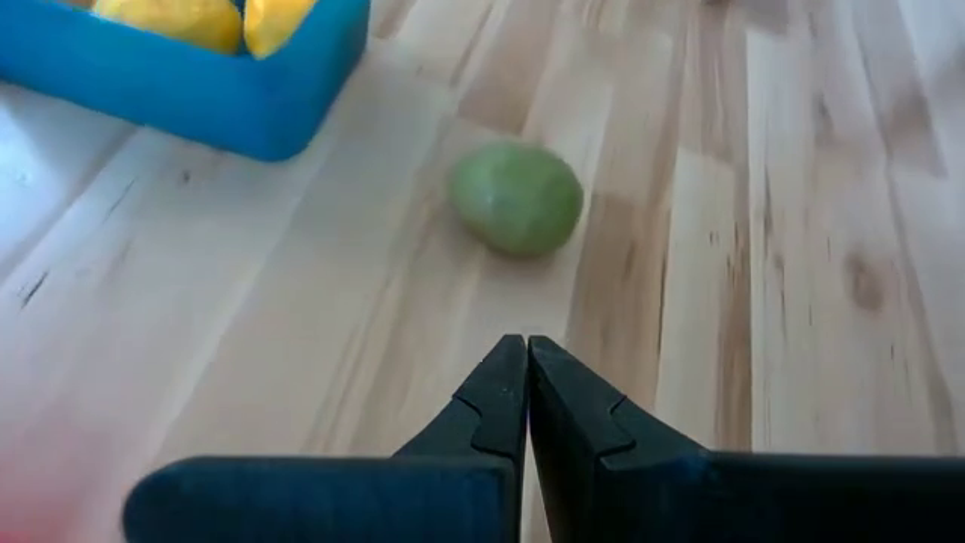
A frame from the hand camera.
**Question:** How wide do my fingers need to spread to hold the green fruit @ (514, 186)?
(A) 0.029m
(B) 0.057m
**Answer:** (B)

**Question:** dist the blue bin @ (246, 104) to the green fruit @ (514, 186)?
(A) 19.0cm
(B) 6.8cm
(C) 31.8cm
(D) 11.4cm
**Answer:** (D)

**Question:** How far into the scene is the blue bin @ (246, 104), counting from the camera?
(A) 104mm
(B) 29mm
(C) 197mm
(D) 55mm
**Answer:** (C)

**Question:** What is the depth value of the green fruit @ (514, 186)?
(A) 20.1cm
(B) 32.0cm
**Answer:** (A)

